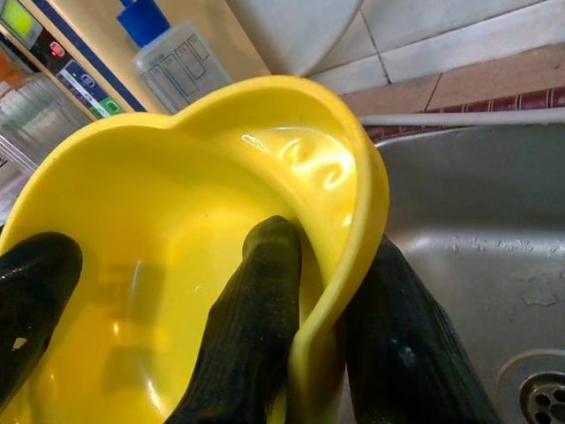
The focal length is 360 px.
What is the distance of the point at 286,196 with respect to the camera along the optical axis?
0.09 metres

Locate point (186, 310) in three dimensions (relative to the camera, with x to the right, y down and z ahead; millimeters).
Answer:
(-34, 37, 126)

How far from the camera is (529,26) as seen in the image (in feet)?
0.92

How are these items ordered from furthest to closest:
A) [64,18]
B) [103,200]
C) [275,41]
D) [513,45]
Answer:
[275,41] → [513,45] → [64,18] → [103,200]

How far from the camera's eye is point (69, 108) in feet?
1.18

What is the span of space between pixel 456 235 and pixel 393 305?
34.9 cm

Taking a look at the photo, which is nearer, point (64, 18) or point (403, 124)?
point (64, 18)

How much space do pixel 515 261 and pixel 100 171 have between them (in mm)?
365

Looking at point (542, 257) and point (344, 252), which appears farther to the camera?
point (542, 257)

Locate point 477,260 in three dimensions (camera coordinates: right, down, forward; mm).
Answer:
(197, 54, 356)

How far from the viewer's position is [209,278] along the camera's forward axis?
125 mm

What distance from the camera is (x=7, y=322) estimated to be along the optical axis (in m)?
0.09

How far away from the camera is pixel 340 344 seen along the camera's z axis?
2.62 inches

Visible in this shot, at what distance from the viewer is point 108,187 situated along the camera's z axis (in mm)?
112

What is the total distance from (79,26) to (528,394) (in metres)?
0.45

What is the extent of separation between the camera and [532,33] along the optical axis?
0.927 feet

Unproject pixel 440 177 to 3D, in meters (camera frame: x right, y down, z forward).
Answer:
(0.146, -0.027, 0.325)

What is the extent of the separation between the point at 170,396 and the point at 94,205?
69 millimetres

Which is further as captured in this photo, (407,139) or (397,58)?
(397,58)

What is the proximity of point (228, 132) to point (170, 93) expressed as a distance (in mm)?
200

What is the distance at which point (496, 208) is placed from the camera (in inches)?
12.79

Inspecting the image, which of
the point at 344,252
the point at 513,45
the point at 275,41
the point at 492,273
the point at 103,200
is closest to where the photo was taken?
the point at 344,252

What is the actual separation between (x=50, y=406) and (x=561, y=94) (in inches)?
13.03
